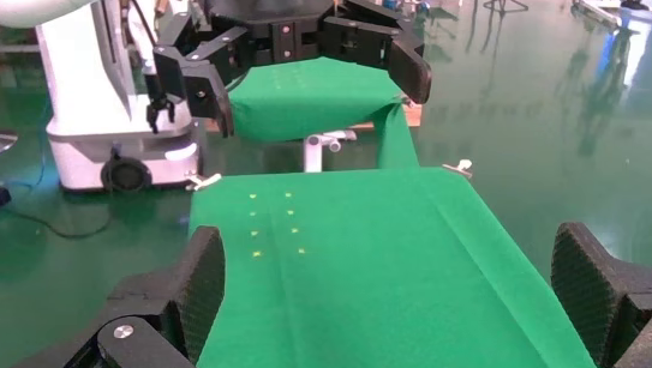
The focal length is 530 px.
How far from the camera would you say point [103, 122] is?
A: 300.1 cm
B: 203.8 cm
B
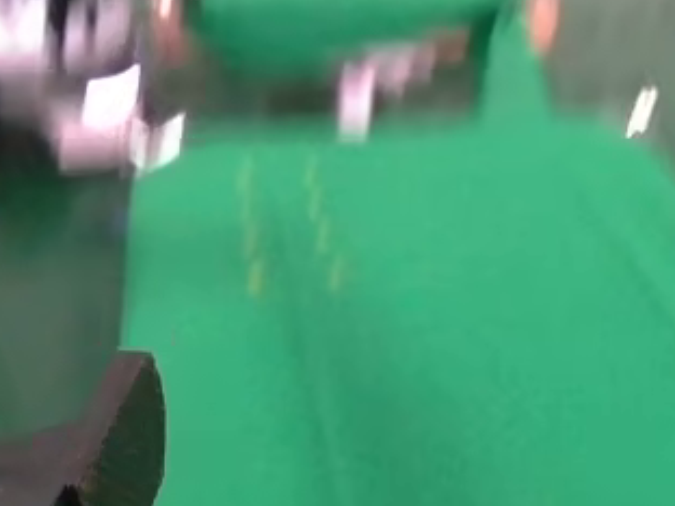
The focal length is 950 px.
How far from the camera would you say point [316, 33] is?
A: 148.0 cm
B: 313.8 cm
C: 101.7 cm
D: 215.5 cm
A
